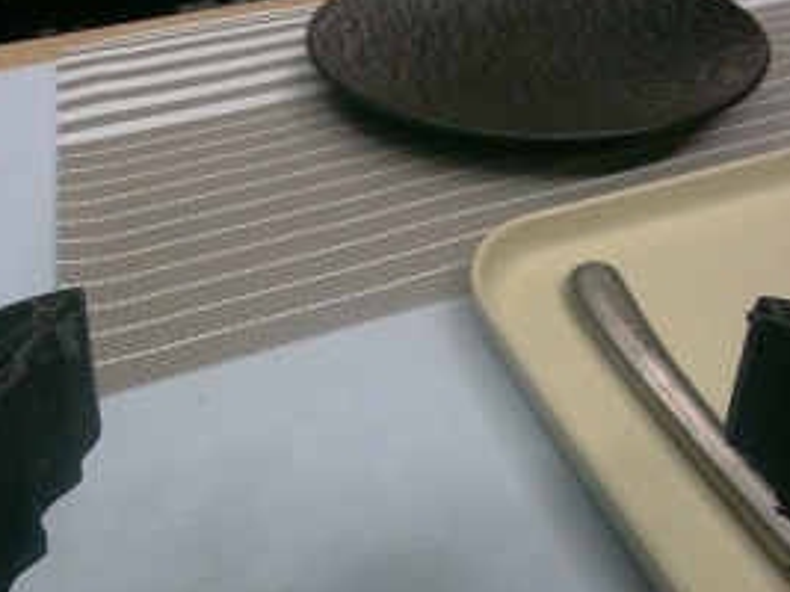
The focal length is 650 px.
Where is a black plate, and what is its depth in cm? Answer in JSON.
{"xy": [519, 48], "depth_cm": 31.9}
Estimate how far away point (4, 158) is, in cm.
28.3
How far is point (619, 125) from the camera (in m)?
0.252
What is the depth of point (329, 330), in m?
0.200
